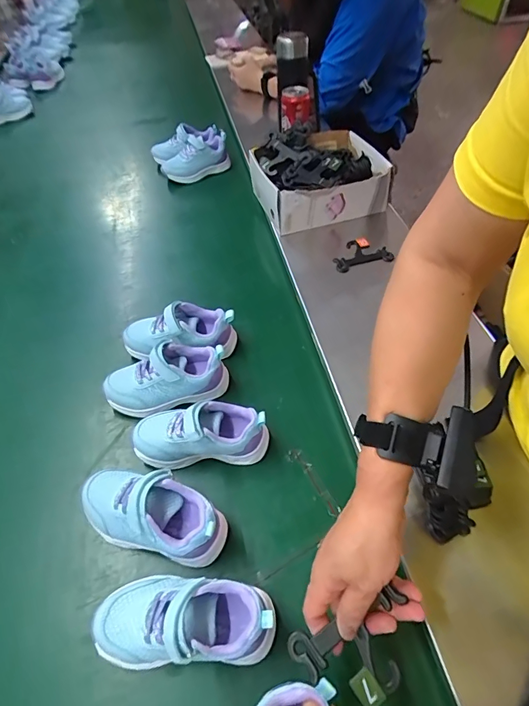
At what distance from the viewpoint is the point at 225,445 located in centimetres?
45.3

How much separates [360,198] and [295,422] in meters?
0.444

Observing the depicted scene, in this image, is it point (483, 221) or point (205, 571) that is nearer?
point (483, 221)

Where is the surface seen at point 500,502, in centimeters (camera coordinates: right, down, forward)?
(25.8, 16.3, 43.8)

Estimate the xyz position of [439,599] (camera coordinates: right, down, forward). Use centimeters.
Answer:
(17.8, 25.1, 40.7)

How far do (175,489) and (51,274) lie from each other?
2.149 ft

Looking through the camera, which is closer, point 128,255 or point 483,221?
point 483,221

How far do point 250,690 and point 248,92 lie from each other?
4.783ft

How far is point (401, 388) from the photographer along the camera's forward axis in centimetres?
31.9

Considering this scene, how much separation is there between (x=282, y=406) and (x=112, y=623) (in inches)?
11.53

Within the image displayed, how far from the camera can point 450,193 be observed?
0.971ft

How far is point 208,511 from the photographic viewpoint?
1.293 ft

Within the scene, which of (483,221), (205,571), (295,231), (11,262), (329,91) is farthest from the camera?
(329,91)

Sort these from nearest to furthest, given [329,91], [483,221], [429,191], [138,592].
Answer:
[483,221]
[138,592]
[329,91]
[429,191]

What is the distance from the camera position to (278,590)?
39.8 cm

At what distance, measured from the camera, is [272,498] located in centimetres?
46.3

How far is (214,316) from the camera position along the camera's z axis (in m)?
0.589

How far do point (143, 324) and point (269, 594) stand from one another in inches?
15.23

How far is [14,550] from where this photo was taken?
1.625 ft

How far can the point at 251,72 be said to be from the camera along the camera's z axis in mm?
1199

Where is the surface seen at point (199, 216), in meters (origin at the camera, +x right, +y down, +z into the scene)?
(-0.137, -0.285, 0.837)

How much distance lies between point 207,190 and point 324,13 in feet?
1.913

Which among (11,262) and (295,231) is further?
(11,262)
